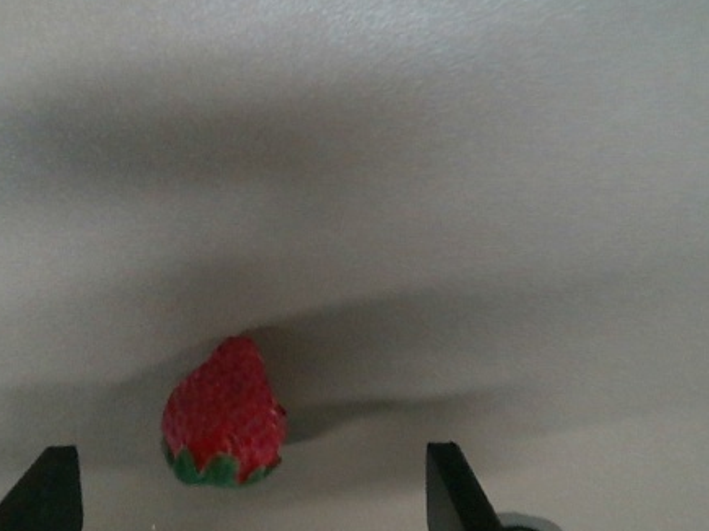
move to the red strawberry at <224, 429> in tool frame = 0.007 metres to the left, 0.011 metres up and 0.004 metres back
